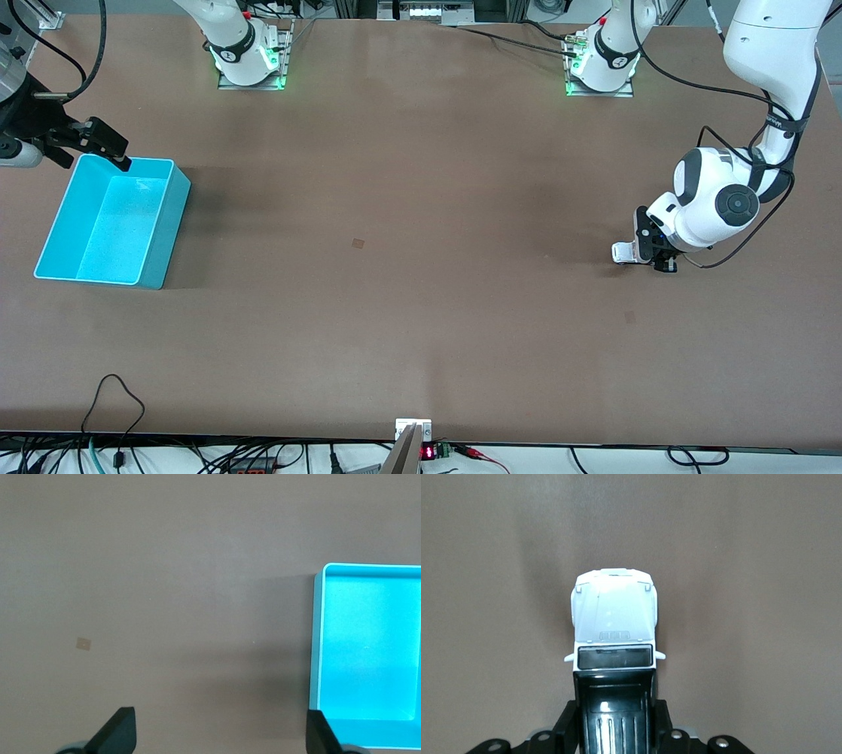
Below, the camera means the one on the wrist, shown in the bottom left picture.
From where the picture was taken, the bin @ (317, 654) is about 53.2 cm away.
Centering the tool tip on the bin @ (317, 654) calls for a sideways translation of 14.9 cm to the right.
